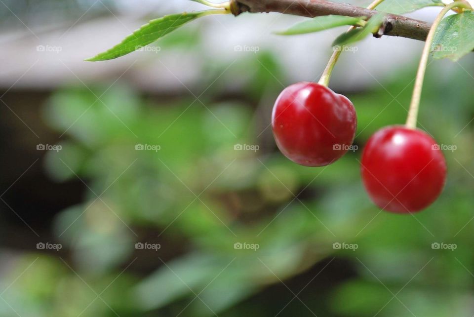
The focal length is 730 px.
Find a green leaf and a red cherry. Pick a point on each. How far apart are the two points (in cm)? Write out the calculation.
Green leaf: at (148, 34), depth ≈ 16.7 cm
Red cherry: at (402, 169), depth ≈ 15.1 cm
Offset across the image ≈ 6.3 cm
Depth offset = 16.7 − 15.1 = 1.6 cm
Distance = √(offset across the image² + depth offset²) = √(6.3² + 1.6²) = 6.5 cm
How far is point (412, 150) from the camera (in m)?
0.15
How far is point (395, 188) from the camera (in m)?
0.15
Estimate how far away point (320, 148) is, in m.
0.17
